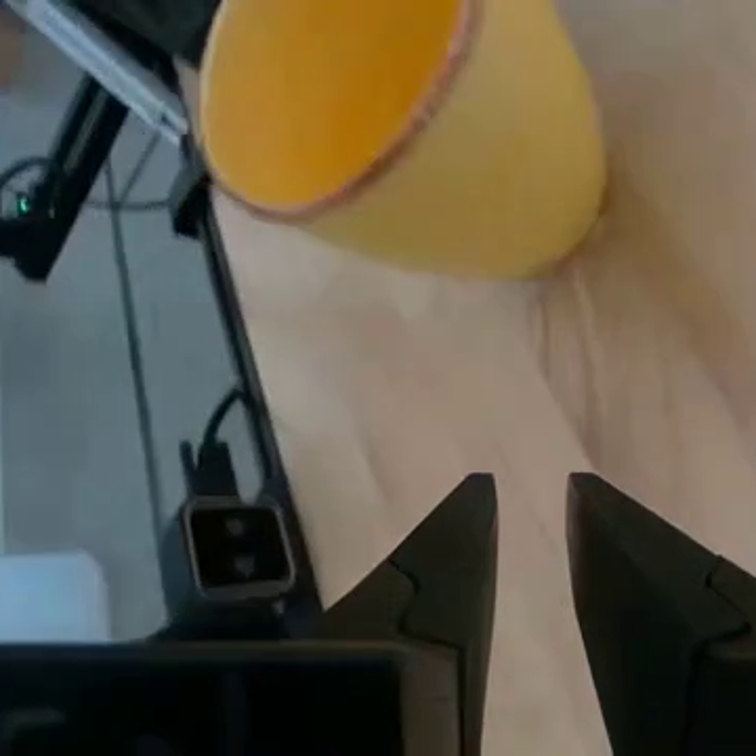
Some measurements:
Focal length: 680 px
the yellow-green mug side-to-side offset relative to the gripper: 2.3 centimetres to the left
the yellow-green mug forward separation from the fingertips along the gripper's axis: 6.7 centimetres
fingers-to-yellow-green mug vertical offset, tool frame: 4.2 centimetres up
